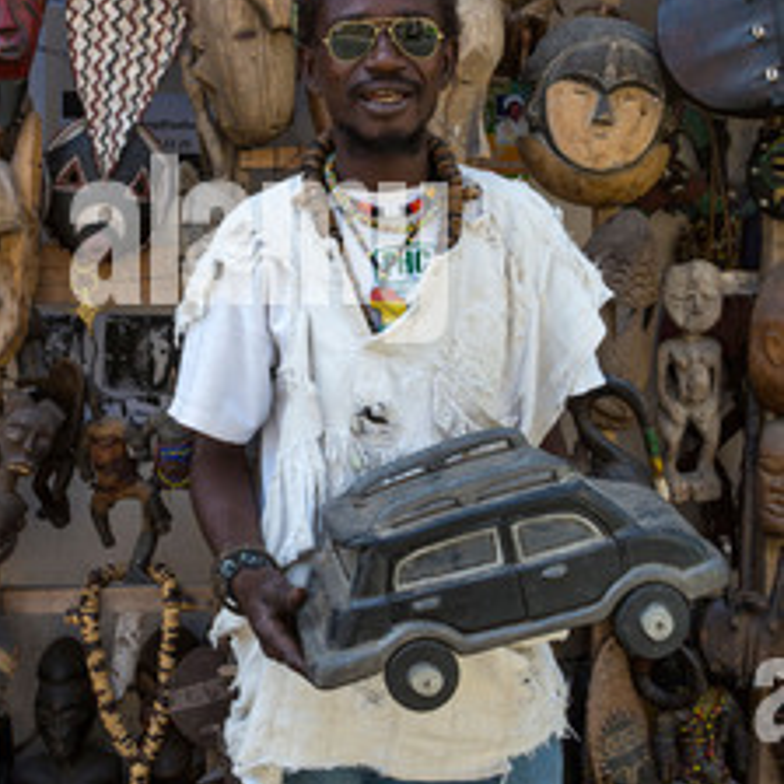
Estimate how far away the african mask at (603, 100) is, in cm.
229.7
